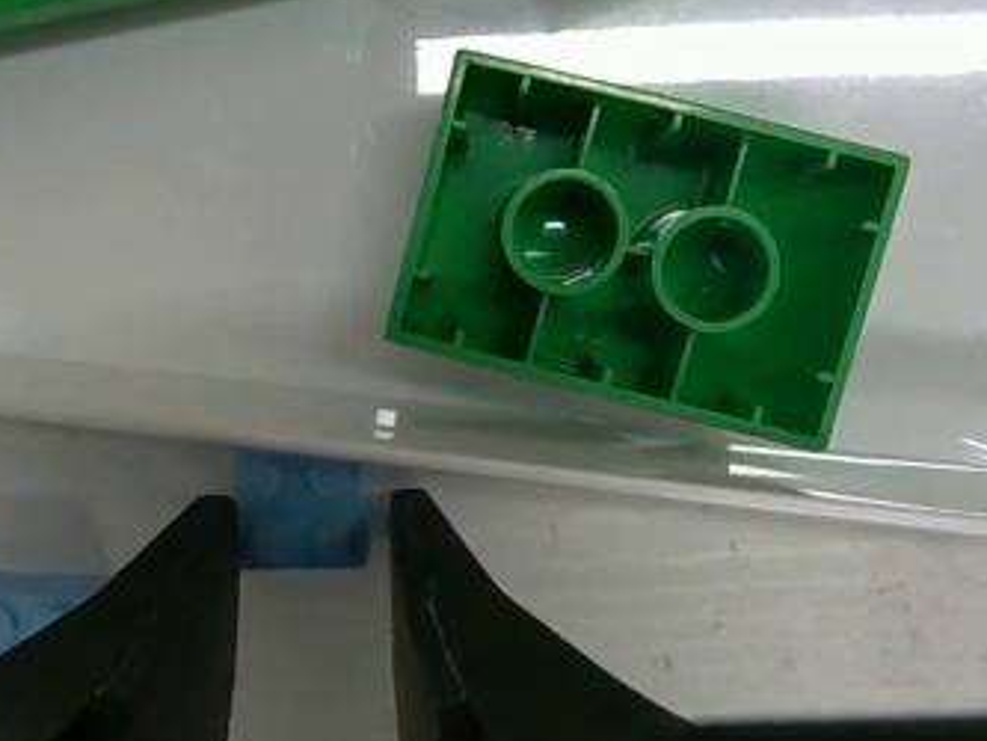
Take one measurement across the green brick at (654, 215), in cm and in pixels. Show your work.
True span ≈ 3.1 cm
Endpoints: (609, 399), (683, 103)
Span in pixels = √((683 − 609)² + (399 − 103)²) = 305 px
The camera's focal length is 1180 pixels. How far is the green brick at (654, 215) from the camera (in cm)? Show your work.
Depth = focal length × true span ÷ span in pixels = 1180 × 3.1 ÷ 305 = 12.0 cm
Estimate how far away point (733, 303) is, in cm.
12.5
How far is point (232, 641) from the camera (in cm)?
14.7
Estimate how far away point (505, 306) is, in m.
0.130
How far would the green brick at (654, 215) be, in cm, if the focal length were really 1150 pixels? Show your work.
Depth = focal length × true span ÷ span in pixels = 1150 × 3.1 ÷ 305 = 11.7 cm
